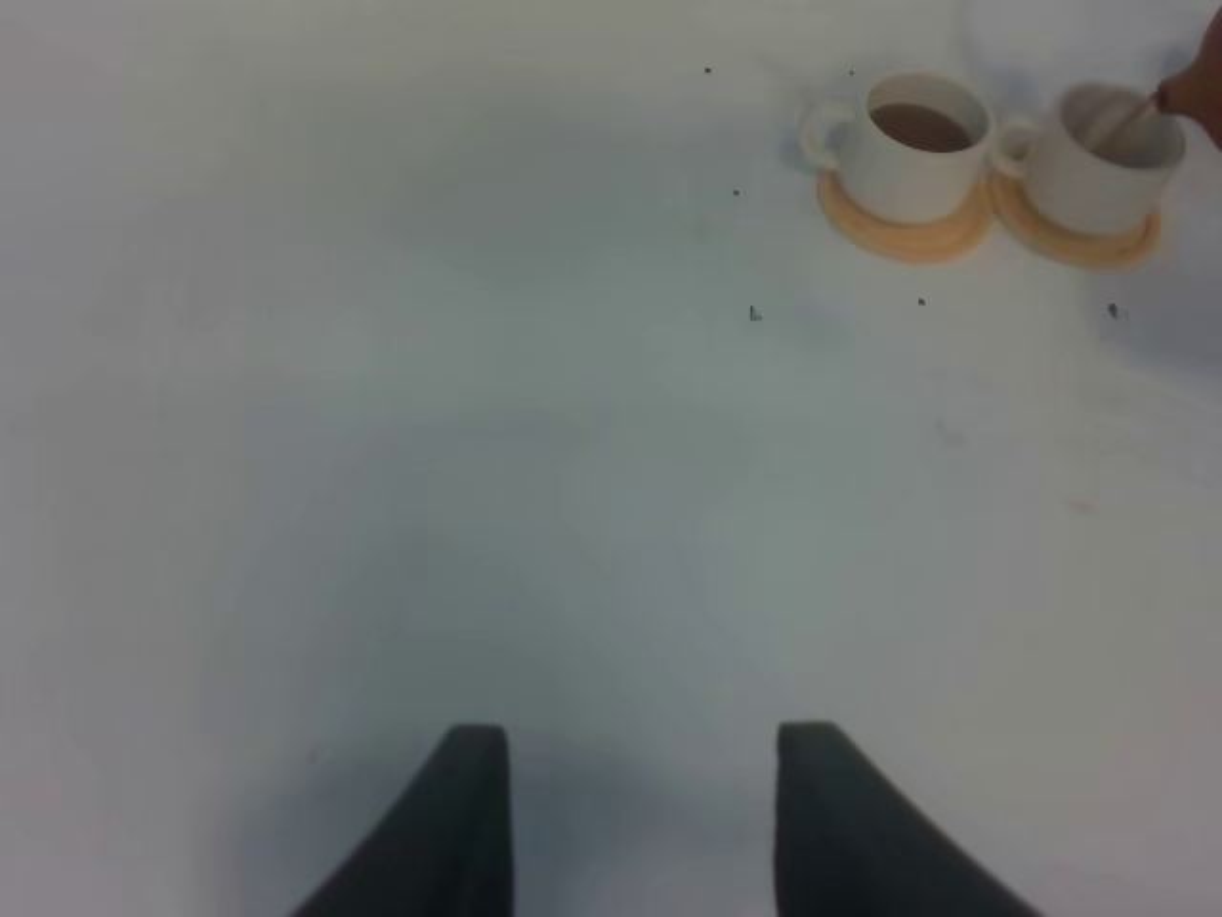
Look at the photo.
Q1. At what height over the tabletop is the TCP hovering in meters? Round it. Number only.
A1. 0.20

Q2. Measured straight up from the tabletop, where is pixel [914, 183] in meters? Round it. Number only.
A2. 0.03

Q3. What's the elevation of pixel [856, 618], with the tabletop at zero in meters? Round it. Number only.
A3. 0.00

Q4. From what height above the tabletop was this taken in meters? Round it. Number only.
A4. 0.31

